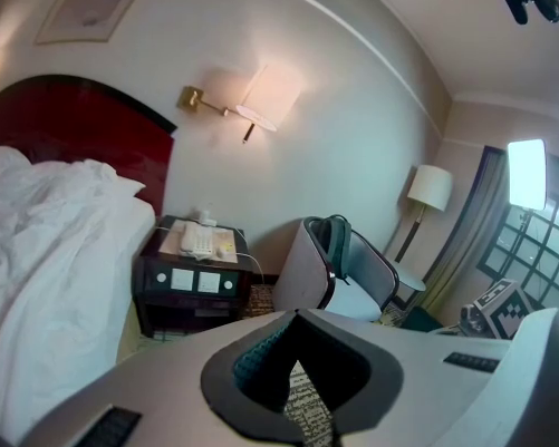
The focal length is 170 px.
1. how much farther is the floor lamp at x=427, y=188 compared to point x=350, y=323
47 inches
2. How far is point x=179, y=333 from me, looking through this camera?
32 inches
3. Find the distance between point x=215, y=107 and the camera.
32 inches
4. Estimate the distance that separates point x=215, y=107 and the floor lamp at x=427, y=188.
74 inches
